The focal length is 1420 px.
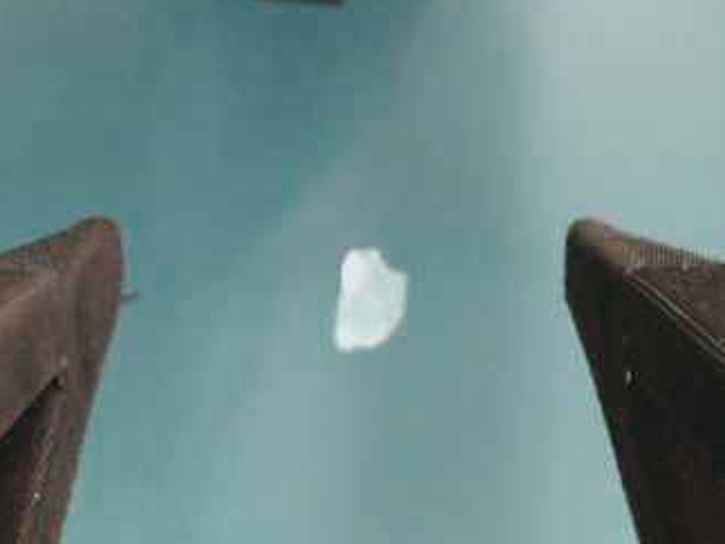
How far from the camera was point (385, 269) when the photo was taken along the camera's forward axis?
0.252 metres

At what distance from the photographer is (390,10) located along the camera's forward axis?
26.1 cm

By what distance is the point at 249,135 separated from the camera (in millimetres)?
255

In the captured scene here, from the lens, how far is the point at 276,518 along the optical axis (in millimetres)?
243

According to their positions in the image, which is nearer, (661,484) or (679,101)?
(661,484)

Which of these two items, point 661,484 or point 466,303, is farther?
point 466,303

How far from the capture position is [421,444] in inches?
9.70

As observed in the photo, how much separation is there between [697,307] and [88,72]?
0.512 ft

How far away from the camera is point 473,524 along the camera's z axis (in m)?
0.244

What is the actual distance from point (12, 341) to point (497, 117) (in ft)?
0.499

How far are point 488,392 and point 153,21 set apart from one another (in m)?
0.091

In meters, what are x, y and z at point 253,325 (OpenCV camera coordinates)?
(-0.019, 0.009, 0.249)

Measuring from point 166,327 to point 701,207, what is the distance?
0.321ft

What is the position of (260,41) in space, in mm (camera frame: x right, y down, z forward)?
(-19, -42, 259)

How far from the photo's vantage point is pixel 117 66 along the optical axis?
25.7 centimetres

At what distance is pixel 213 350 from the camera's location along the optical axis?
0.813 feet

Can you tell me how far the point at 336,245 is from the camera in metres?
0.252

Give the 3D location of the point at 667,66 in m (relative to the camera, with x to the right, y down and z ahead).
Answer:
(0.057, -0.038, 0.262)

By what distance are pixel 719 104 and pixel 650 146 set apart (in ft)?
0.052

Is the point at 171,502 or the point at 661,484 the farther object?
the point at 171,502

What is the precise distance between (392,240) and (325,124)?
25 millimetres
